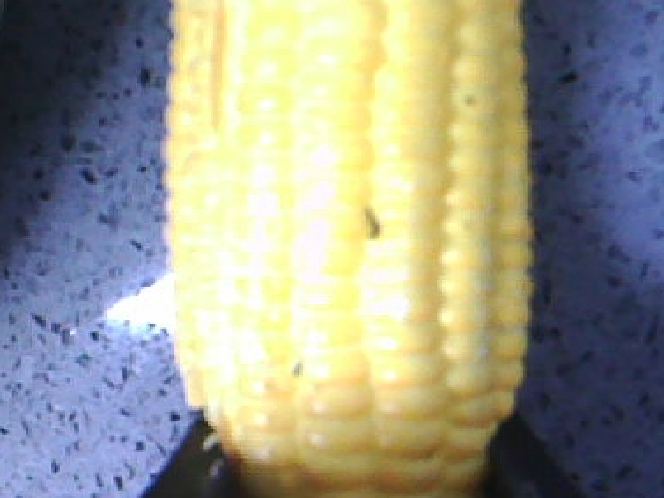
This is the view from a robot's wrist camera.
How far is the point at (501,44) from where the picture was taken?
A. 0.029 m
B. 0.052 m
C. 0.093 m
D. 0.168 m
C
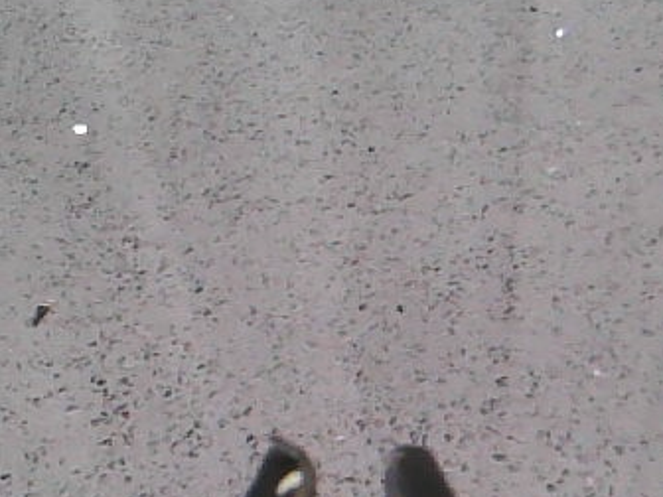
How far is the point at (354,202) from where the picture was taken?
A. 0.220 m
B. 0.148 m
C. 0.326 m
C
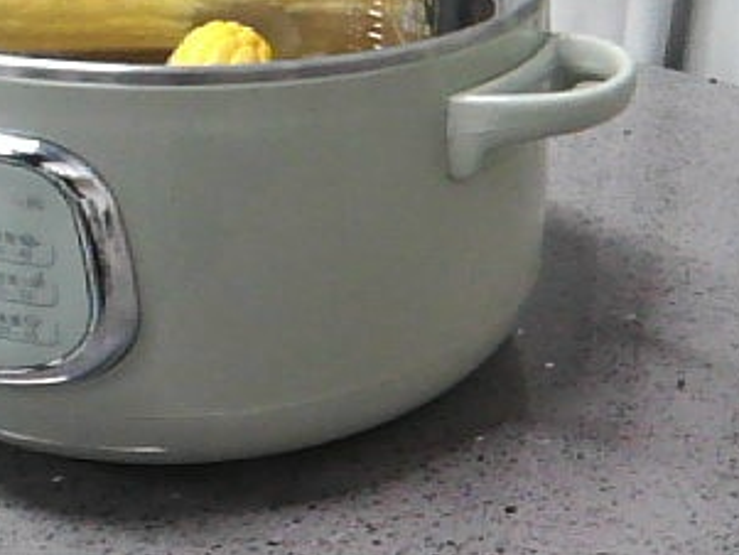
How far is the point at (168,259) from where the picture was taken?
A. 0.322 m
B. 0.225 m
A
